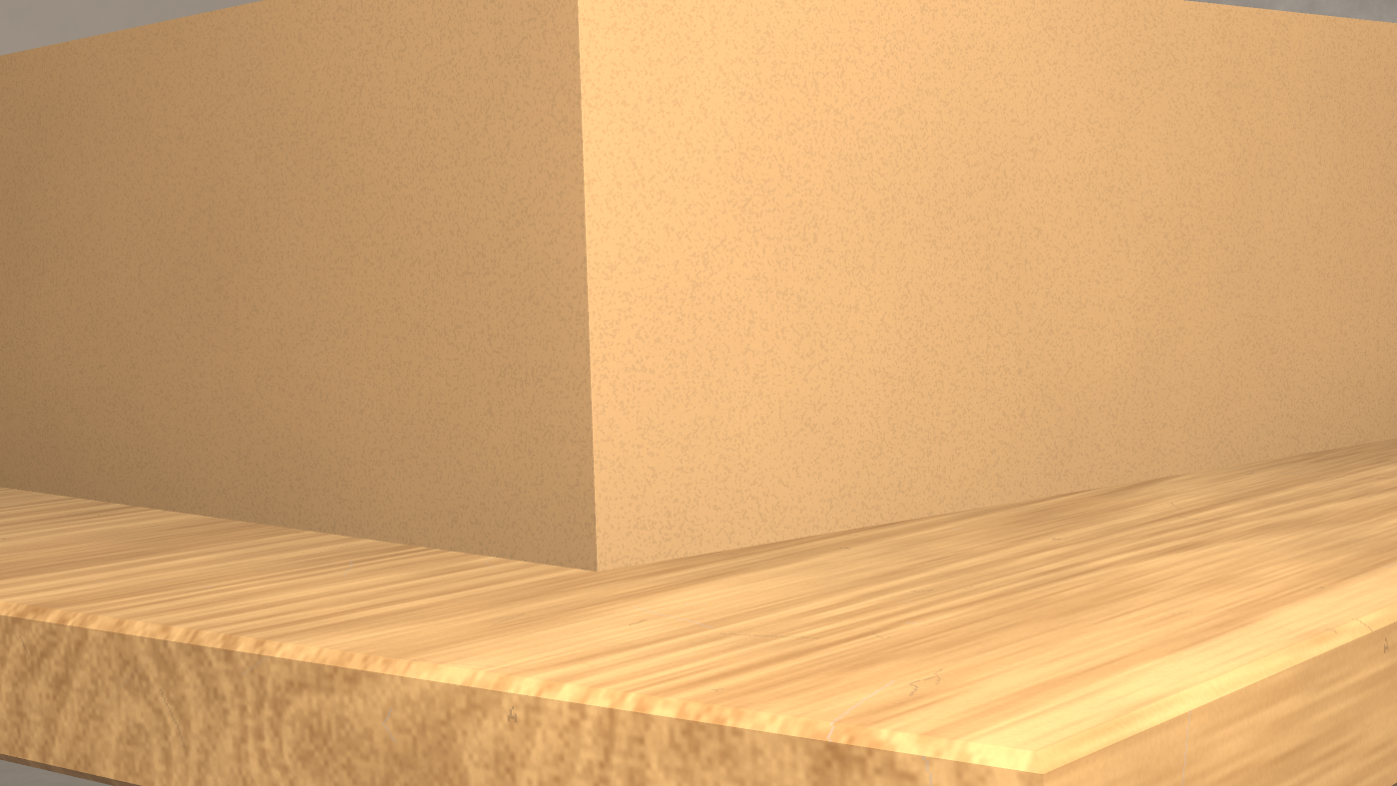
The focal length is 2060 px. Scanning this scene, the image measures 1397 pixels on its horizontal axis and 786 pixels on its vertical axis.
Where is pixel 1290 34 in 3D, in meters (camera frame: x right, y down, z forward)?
(0.160, -0.097, 0.554)

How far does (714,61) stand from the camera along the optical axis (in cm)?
40.9

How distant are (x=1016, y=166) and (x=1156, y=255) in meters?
0.059

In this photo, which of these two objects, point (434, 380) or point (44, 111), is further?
point (44, 111)

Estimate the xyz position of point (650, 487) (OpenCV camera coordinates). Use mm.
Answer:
(-9, 18, 401)

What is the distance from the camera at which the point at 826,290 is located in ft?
1.421

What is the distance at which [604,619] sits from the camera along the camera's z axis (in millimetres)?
340

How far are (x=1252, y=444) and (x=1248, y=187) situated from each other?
0.068 metres

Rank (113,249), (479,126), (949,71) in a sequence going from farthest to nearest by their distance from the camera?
1. (113,249)
2. (949,71)
3. (479,126)

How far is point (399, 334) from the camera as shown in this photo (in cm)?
43.4

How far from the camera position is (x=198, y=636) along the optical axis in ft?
1.118

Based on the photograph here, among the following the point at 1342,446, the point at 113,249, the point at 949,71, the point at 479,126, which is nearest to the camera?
the point at 479,126

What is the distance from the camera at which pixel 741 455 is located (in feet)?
1.370

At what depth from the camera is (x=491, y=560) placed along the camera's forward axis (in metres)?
0.412

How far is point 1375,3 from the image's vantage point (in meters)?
3.344

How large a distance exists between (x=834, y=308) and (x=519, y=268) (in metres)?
0.072

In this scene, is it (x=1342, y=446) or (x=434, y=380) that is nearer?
(x=434, y=380)

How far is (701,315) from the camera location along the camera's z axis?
0.409 metres

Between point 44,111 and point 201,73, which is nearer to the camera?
point 201,73

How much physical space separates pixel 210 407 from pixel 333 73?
0.095 meters

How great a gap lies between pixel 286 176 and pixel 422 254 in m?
0.054

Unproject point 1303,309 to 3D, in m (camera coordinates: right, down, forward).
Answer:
(0.166, -0.023, 0.563)

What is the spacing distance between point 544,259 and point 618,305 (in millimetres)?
17
